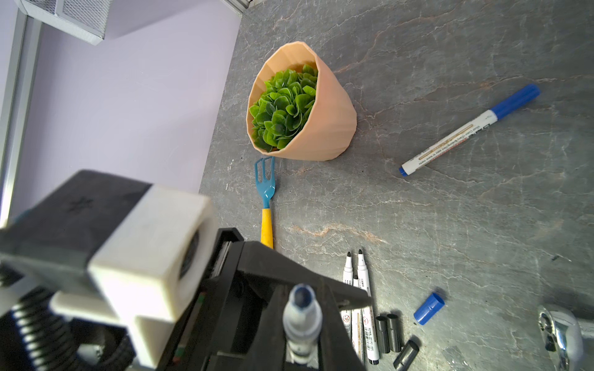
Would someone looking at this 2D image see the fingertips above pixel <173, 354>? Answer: Yes
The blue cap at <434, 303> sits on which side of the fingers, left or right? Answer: Right
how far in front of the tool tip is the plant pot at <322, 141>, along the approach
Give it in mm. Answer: Roughly 199 mm
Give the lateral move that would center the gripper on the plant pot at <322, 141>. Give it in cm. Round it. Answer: Right 3 cm
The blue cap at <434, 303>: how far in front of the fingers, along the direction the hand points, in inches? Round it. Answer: Roughly 3 in
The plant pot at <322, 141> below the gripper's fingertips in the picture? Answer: No
